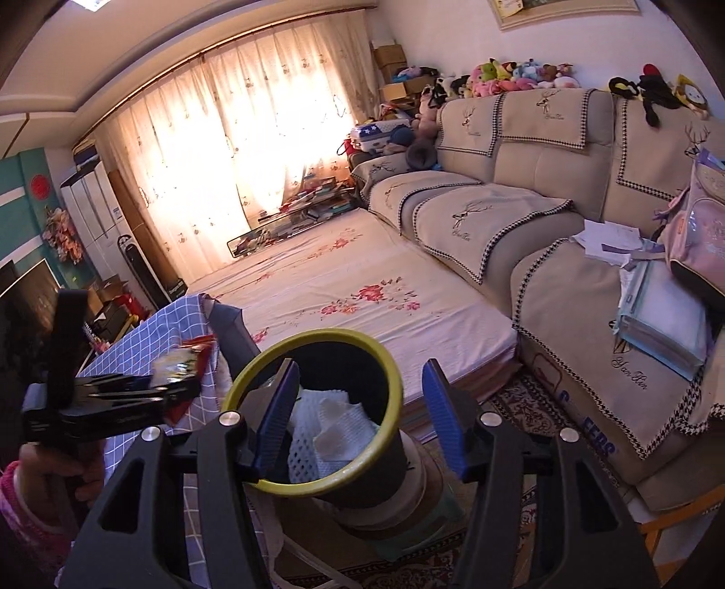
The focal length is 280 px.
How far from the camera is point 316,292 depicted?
1.45 m

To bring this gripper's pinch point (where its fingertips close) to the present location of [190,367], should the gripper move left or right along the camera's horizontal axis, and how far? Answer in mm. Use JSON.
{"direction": "left", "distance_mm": 151}

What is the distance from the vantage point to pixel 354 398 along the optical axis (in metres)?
0.39

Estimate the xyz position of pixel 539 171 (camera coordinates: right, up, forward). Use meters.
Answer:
(0.845, 0.590, 1.021)

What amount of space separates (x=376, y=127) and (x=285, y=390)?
2305mm

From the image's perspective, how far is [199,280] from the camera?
2.41 m

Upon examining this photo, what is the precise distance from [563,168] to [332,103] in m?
2.23

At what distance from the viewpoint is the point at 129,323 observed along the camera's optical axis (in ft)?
5.51

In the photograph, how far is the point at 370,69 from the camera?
2.10 meters

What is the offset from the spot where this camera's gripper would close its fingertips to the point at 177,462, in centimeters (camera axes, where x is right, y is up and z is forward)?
(-5.4, -1.2, -7.2)

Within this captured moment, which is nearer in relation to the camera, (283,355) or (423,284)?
(283,355)

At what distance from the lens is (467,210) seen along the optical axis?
3.365 feet

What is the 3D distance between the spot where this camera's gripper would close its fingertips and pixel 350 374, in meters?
0.26

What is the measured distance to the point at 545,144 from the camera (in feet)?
3.11

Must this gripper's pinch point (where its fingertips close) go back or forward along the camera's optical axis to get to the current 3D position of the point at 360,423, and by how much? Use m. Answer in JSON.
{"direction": "forward", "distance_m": 0.196}

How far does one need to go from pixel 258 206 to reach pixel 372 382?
8.674ft

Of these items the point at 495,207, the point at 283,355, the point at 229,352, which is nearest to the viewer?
the point at 283,355

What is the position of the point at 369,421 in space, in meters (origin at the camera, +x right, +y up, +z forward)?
(0.012, -0.162, 0.335)

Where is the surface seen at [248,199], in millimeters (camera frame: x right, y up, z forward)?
(-1109, 960, 2497)

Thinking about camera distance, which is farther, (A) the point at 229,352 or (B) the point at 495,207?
(B) the point at 495,207

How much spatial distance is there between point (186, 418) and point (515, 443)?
1.111 feet

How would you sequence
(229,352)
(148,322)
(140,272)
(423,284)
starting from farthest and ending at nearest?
(140,272), (423,284), (229,352), (148,322)

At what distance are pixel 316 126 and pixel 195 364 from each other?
274.0 centimetres

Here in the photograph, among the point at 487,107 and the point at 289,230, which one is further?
the point at 289,230

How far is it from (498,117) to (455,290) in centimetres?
105.6

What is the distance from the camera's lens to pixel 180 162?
2.07 meters

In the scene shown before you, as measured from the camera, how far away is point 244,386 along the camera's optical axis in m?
0.35
